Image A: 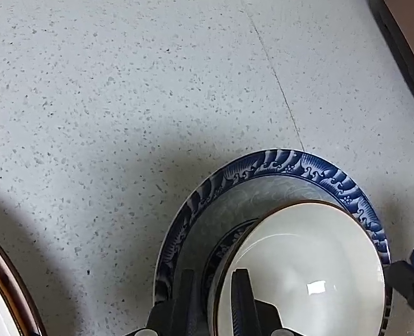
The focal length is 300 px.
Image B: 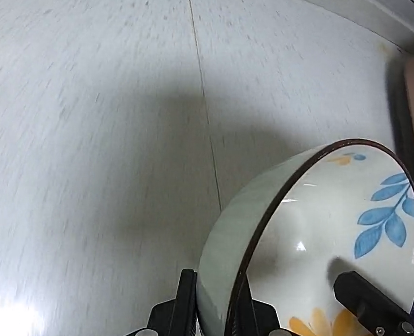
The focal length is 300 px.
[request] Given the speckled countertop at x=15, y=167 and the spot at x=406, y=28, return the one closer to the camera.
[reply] the speckled countertop at x=15, y=167
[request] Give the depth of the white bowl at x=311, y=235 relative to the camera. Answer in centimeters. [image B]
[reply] approximately 15.5 cm
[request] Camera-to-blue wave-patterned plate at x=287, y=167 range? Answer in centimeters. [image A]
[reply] approximately 17.3 cm
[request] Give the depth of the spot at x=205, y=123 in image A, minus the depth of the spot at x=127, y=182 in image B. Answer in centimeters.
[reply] 2.9 cm
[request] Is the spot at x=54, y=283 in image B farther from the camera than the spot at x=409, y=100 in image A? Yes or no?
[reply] no
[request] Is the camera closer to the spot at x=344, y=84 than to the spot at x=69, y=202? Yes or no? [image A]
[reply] no
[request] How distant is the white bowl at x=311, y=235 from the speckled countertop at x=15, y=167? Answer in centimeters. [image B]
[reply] approximately 17.6 cm
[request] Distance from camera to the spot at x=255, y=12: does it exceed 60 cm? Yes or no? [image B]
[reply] no
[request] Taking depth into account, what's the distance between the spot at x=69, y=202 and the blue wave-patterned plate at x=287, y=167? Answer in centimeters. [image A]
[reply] approximately 13.0 cm
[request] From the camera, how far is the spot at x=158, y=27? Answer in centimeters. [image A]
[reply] approximately 22.8 cm
